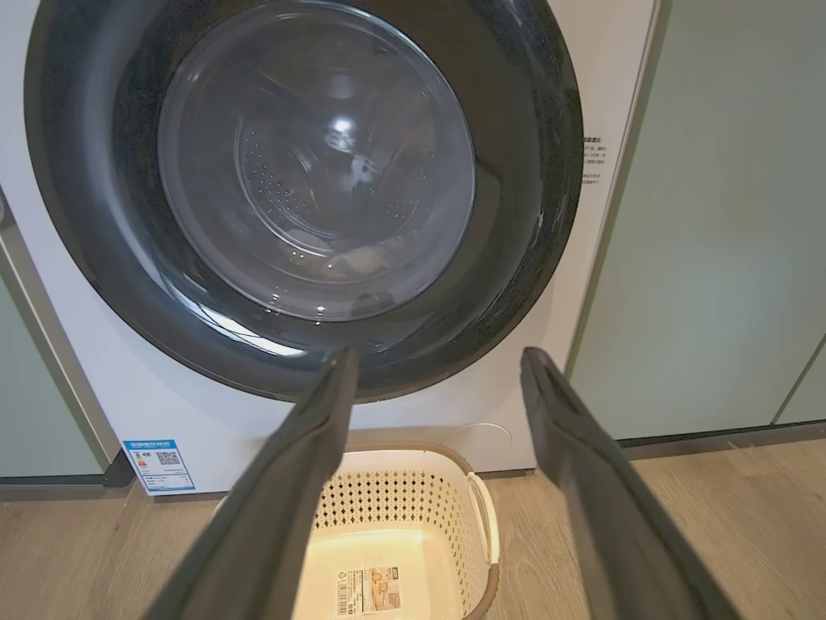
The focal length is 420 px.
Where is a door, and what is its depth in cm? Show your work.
Location: (90, 216)
Opposite edges: (44, 201), (578, 201)
Apparent size = 578 - 44 = 534 px
Real size: about 47.2 cm
Distance = focal length * real size / apparent size = 420 * 47.2 / 534 = 37.1 cm
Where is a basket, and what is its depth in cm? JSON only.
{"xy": [408, 509], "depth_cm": 58.9}
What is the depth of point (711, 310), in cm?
54.3
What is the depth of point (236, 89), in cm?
36.6
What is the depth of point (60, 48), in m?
0.302
